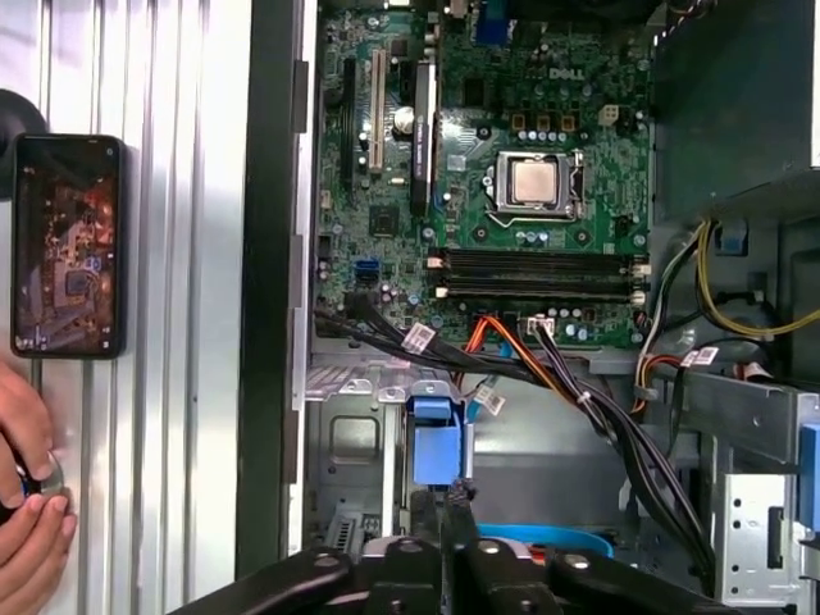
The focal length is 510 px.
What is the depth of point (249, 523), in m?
0.211
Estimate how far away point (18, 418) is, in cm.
34.7
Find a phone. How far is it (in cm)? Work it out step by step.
Pixel: (68, 242)
Edges: (68, 135), (68, 358)
Span in pixels = 358 − 135 = 223 px
True span ≈ 16.5 cm
Distance from the camera = focal length × true span ÷ span in pixels = 510 × 16.5 ÷ 223 = 37.7 cm
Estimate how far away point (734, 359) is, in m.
0.343
